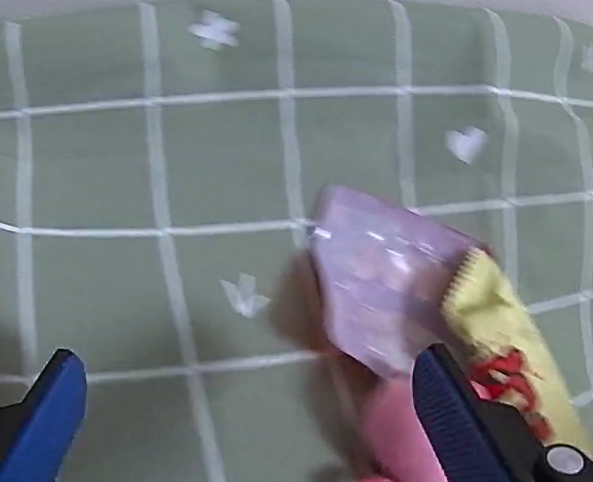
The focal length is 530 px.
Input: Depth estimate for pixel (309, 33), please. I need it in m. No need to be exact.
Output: Around 0.19 m.
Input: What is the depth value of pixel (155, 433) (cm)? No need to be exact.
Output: 14 cm from the camera.
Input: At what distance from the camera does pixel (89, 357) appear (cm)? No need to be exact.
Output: Close to 14 cm.
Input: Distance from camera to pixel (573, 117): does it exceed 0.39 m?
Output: No.
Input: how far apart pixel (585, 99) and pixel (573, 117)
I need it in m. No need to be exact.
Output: Roughly 0.02 m in a straight line.
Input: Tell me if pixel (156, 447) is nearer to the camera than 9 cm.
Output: No.
